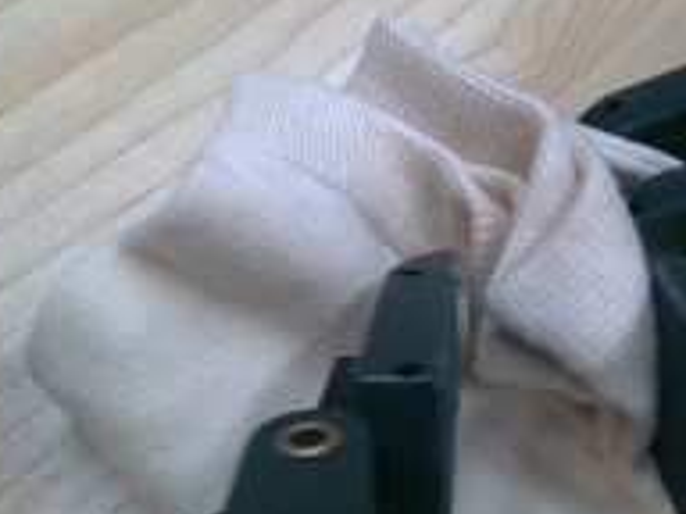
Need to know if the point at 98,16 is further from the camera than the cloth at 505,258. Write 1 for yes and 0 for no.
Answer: 1
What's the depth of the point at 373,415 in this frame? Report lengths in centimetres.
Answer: 6.9
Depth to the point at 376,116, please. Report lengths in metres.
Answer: 0.098
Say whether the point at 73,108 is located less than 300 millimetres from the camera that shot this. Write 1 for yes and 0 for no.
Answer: 1
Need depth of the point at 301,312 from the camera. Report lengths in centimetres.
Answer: 9.1
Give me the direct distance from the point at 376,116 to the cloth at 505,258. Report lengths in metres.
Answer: 0.025
